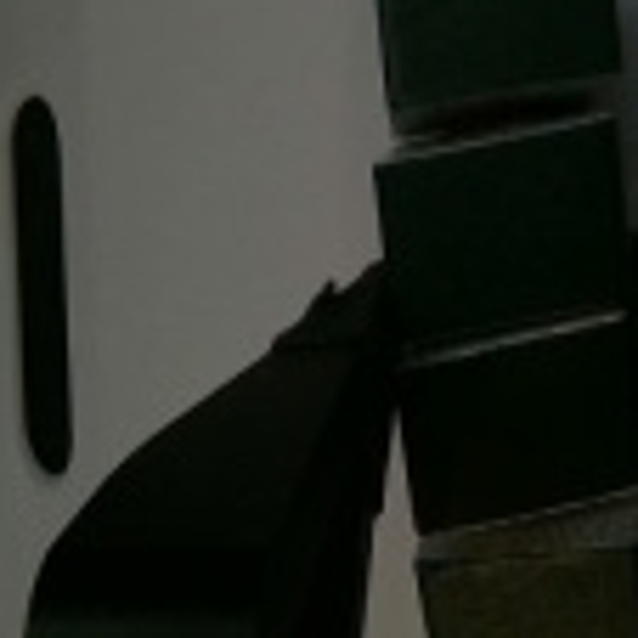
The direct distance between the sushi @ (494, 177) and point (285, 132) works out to 8.5 cm.
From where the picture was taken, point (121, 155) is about 22.0 cm away.
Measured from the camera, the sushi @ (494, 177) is 11.4 cm away.
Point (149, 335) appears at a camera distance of 22.1 cm.
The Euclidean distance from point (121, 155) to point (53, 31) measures 3.3 cm.
